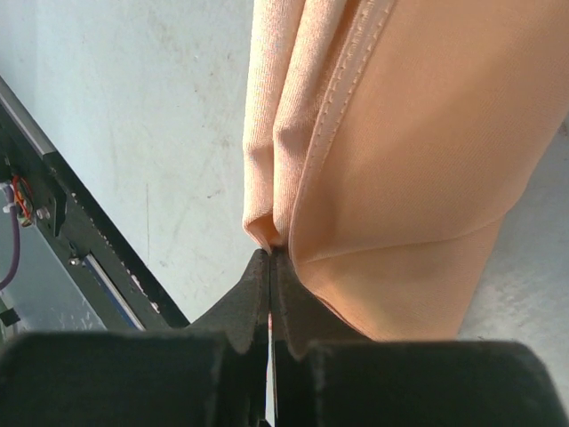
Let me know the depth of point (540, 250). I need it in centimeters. 11.9 cm
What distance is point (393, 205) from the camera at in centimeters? 12.9 cm
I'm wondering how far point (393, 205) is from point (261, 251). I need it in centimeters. 4.9 cm
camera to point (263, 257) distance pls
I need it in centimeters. 13.3 cm
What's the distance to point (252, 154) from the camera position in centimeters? 13.5 cm
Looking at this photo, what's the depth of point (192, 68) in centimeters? 18.4 cm
